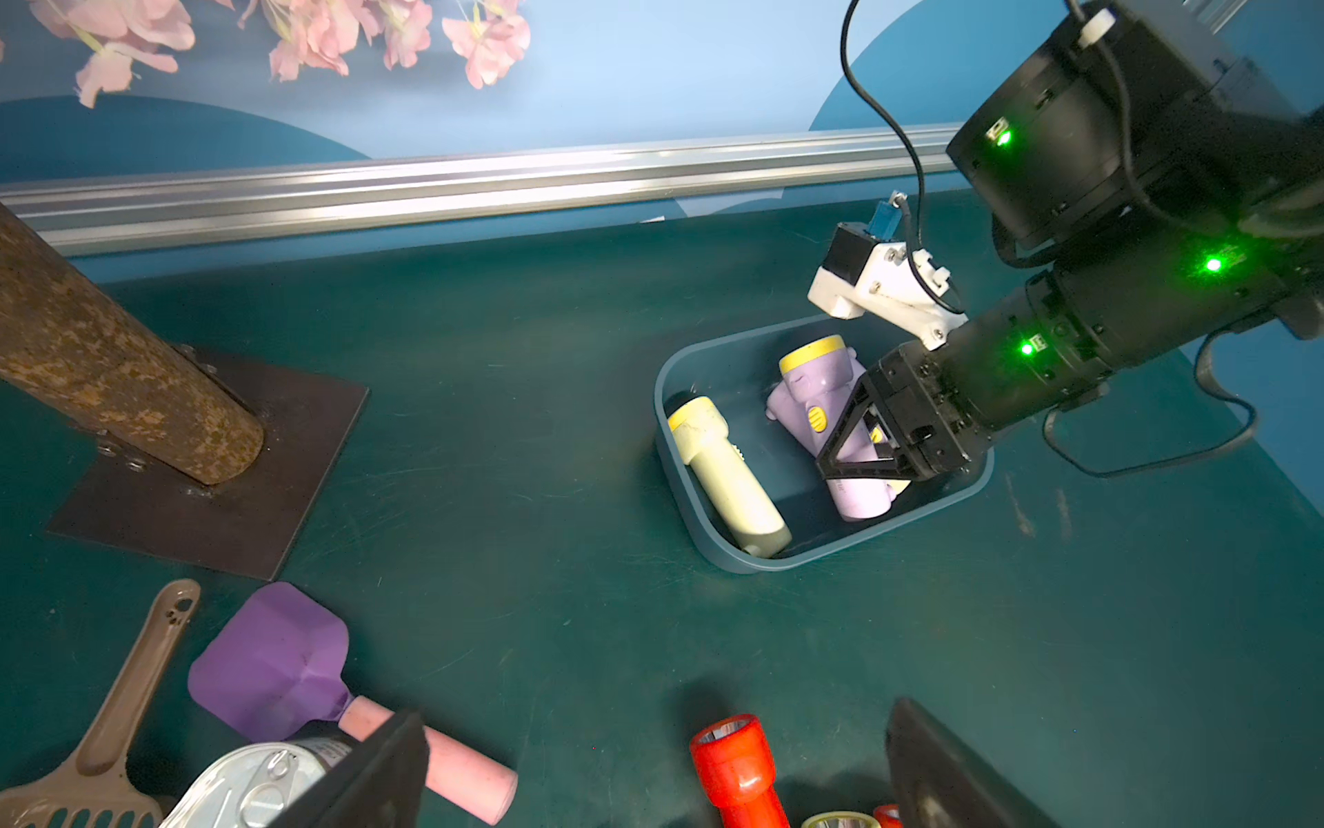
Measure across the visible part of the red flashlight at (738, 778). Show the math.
Real size ~ 4.2 cm
Opposite edges: (704, 790), (775, 767)
Size in pixels = sqrt((775 - 704)**2 + (790 - 767)**2) = 75 px
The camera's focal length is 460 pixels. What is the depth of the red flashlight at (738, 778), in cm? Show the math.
Distance = focal length * real size / size in pixels = 460 * 4.2 / 75 = 25.8 cm
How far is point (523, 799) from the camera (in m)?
0.269
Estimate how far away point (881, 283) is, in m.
0.265
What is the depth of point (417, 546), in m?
0.315
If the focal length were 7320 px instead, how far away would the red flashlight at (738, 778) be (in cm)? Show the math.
Distance = focal length * real size / size in pixels = 7320 * 4.2 / 75 = 409.9 cm
